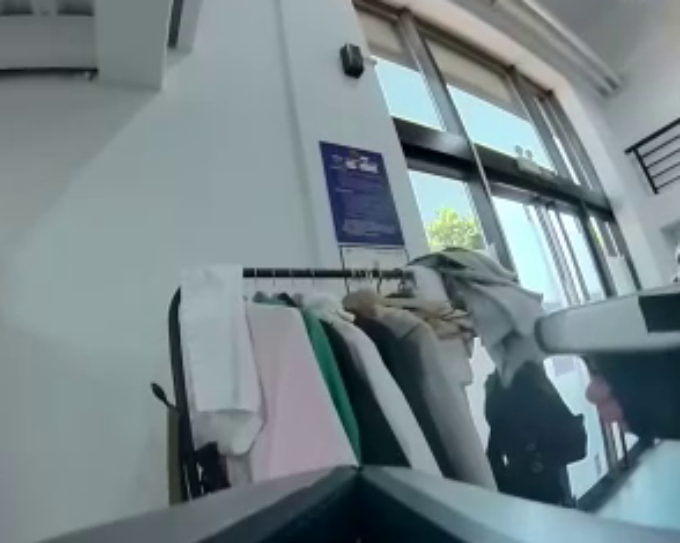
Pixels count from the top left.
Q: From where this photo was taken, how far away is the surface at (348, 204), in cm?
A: 125.3 centimeters
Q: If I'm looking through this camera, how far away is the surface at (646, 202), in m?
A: 3.648 meters
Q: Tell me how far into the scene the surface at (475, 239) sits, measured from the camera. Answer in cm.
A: 207.7 centimeters
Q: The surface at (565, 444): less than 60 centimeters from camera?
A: no
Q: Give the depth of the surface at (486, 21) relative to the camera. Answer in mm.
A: 3047 millimeters
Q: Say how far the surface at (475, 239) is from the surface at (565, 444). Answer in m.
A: 1.366 meters
